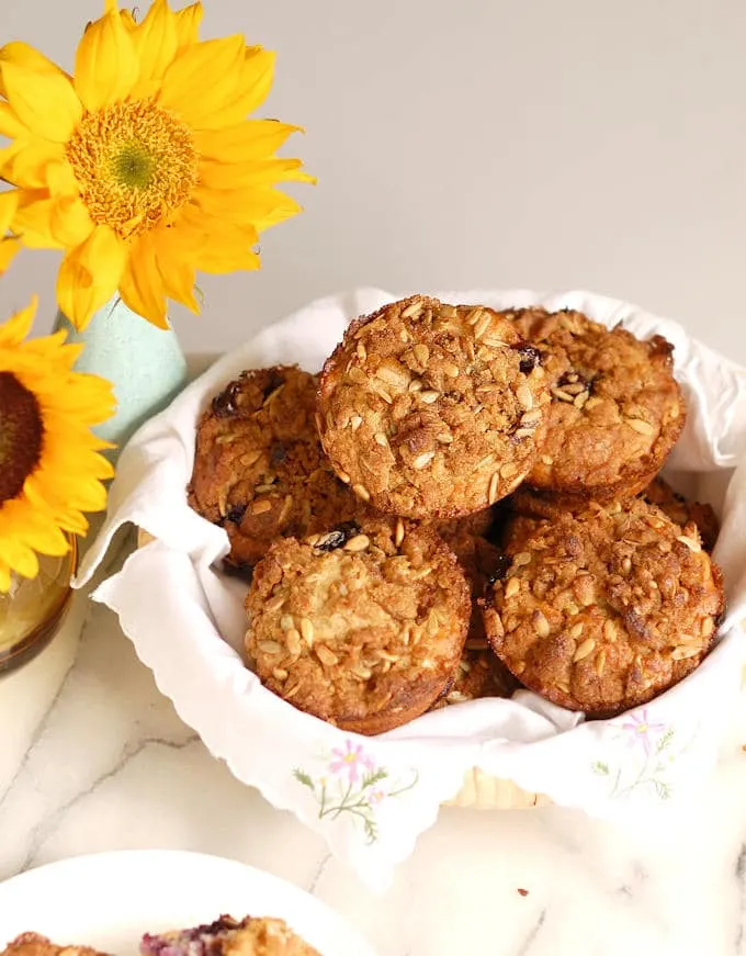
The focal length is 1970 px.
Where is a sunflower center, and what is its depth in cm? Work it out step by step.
Location: (133, 165)
Endpoints: (115, 104), (153, 227)
Size in pixels = √((153 - 115)² + (227 - 104)²) = 129 px
Actual size ≈ 4.0 cm
Depth = focal length × actual size / size in pixels = 1970 × 4.0 / 129 = 61.1 cm
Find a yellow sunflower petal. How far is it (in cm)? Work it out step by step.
Location: (251, 173)
Endpoints: (200, 176), (312, 176)
Size in pixels = 312 - 200 = 112 px
Actual size ≈ 3.5 cm
Depth = focal length × actual size / size in pixels = 1970 × 3.5 / 112 = 61.6 cm
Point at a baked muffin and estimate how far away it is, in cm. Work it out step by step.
Location: (606, 606)
Endpoints: (492, 643), (718, 571)
Size in pixels = √((718 - 492)² + (643 - 571)²) = 237 px
Actual size ≈ 8.2 cm
Depth = focal length × actual size / size in pixels = 1970 × 8.2 / 237 = 68.2 cm
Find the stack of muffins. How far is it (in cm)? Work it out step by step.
Location: (461, 515)
Endpoints: (189, 497), (715, 532)
Size in pixels = √((715 - 189)² + (532 - 497)²) = 527 px
Actual size ≈ 18.6 cm
Depth = focal length × actual size / size in pixels = 1970 × 18.6 / 527 = 69.5 cm
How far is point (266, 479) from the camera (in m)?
0.730
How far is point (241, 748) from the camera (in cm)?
66.4
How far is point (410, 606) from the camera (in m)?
0.683
